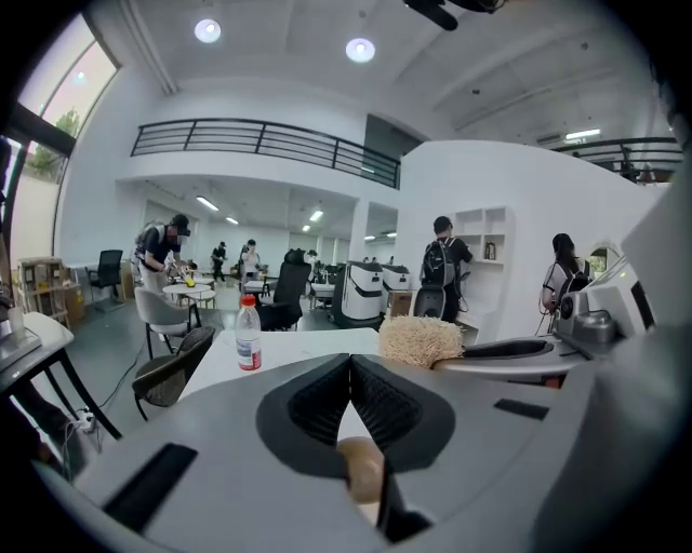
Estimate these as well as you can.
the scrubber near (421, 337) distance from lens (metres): 0.112
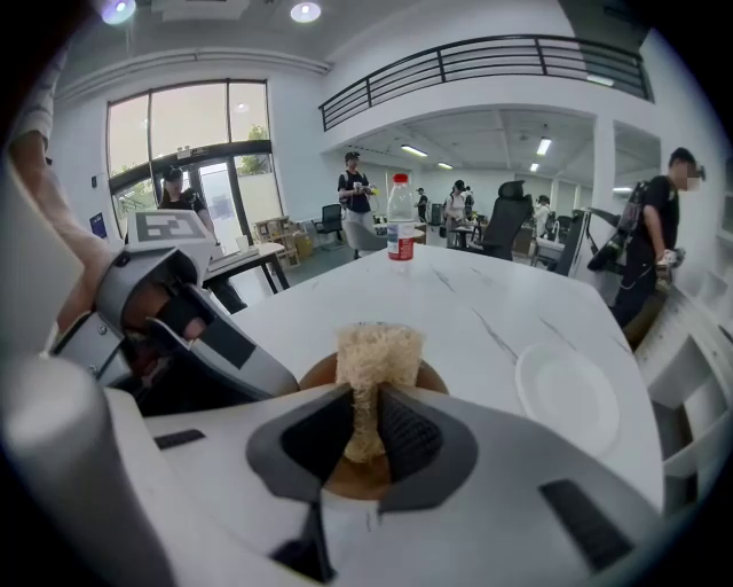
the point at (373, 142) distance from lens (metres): 3.393
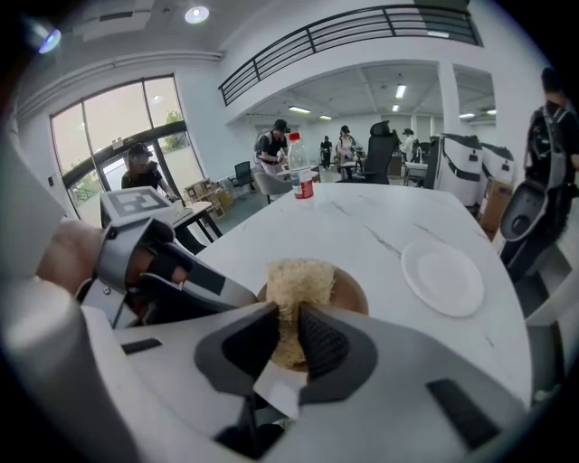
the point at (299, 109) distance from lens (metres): 3.469
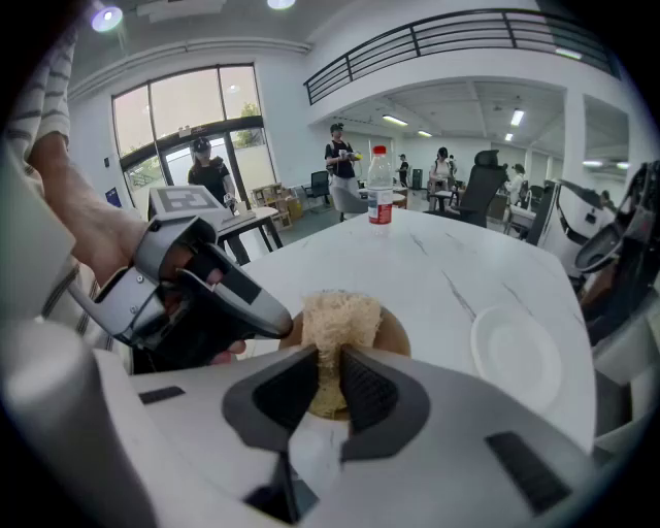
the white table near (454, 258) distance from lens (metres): 0.286
